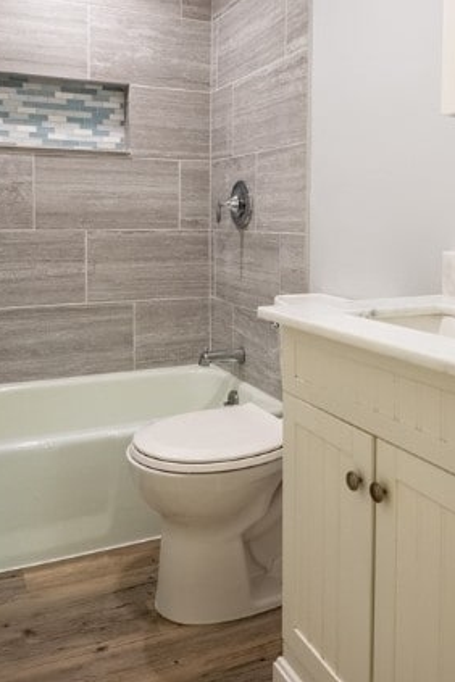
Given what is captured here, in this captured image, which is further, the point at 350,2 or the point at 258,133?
the point at 258,133

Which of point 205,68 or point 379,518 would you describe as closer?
point 379,518

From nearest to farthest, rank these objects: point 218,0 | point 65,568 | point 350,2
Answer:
point 350,2
point 65,568
point 218,0

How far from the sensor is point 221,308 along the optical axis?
304cm

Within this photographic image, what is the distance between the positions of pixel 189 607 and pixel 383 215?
4.09 feet

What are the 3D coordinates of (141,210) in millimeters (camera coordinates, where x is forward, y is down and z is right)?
(2944, -599, -391)

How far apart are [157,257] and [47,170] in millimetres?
617

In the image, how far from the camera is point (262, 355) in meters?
2.70

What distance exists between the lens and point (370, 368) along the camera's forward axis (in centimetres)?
122

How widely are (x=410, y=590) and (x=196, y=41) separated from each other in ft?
8.32

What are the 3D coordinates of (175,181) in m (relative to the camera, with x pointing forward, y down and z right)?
(2.98, -0.74, -0.24)

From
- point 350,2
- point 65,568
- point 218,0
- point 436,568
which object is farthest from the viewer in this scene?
point 218,0

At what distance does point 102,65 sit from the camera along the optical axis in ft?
9.01

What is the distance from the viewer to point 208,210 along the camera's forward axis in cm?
307

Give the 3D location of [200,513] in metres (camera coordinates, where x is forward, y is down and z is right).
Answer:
(1.88, 0.46, -0.07)

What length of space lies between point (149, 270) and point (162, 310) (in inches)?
7.8

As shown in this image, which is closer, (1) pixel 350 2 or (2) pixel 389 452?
(2) pixel 389 452

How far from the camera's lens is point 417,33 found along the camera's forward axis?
65.8 inches

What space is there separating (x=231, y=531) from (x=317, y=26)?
5.42 feet

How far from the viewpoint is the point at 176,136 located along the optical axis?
9.66 feet

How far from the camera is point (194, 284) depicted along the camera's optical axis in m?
3.10

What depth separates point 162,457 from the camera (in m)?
1.84

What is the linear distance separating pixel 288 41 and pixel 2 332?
166 cm
